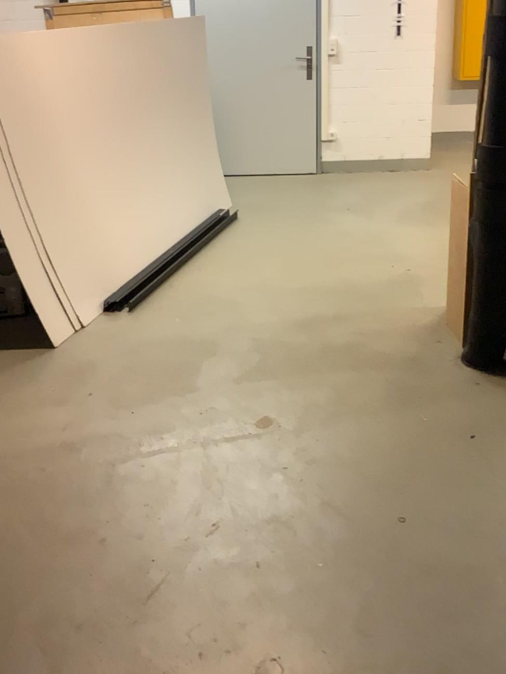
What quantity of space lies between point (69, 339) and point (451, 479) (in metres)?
1.99

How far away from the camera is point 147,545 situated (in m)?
2.49

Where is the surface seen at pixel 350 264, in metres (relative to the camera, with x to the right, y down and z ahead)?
(0.57, -0.42, 4.84)

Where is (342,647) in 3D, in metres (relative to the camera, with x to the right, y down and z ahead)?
(0.22, 0.75, 2.08)

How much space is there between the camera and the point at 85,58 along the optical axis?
4.50 metres

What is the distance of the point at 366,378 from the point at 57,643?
1.72 meters

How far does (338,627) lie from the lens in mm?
2139

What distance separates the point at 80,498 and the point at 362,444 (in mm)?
971

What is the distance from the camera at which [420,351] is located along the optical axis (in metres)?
3.71

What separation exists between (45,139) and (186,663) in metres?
2.82

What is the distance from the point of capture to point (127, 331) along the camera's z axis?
158 inches

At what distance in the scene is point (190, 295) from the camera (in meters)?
4.44

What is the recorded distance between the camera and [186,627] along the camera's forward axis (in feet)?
7.13

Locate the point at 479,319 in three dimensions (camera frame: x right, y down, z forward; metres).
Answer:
(0.94, -0.07, 3.42)

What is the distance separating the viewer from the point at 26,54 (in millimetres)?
3995

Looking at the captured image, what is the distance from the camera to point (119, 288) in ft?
14.7

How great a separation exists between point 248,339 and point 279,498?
1.30 metres
